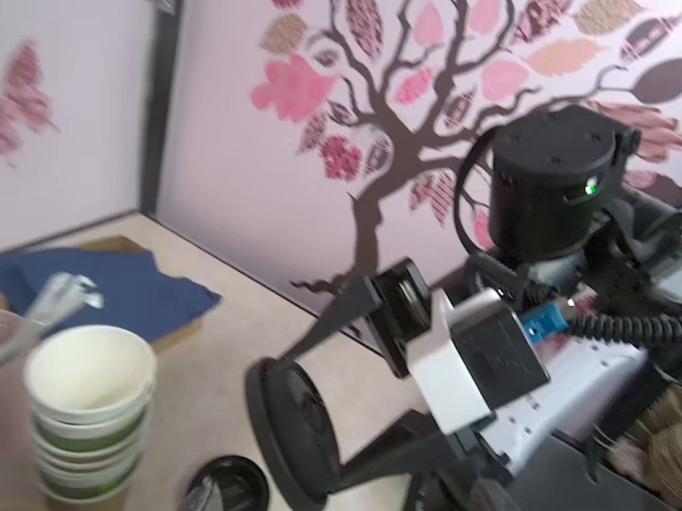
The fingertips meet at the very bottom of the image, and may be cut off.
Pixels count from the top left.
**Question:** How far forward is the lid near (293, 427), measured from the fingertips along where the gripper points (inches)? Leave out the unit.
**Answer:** 4

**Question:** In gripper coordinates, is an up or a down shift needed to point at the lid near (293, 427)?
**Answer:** down

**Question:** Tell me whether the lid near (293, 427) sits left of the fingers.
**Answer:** yes

